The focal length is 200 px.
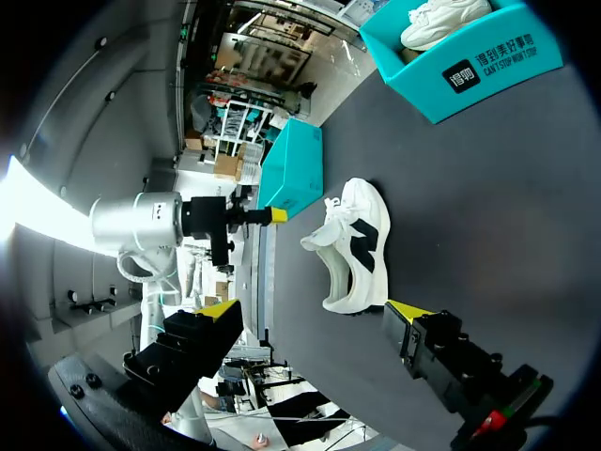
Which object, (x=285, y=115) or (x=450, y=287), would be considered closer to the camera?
(x=450, y=287)

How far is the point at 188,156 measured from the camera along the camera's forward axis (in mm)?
4279

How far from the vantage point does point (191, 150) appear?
4.31m

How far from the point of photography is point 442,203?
0.28 m

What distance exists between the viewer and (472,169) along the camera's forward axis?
0.735 feet

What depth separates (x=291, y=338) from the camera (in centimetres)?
73.5

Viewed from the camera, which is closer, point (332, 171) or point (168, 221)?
point (168, 221)

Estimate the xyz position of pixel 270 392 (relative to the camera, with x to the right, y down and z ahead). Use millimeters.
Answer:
(-931, 3512, 3185)

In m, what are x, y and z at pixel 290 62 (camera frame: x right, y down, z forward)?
(-0.613, -4.532, 3.822)

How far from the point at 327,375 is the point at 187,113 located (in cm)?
538.1

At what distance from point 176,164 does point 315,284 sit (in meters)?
5.39

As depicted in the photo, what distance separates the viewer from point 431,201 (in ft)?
0.97

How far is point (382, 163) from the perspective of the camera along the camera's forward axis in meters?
0.41

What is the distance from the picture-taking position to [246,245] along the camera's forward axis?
1.94 metres

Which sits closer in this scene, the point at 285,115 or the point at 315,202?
the point at 315,202

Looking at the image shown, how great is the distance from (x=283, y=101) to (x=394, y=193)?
10.891 ft

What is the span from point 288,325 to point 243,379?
5.994 feet

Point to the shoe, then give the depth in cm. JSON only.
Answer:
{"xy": [355, 245], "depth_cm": 35.5}
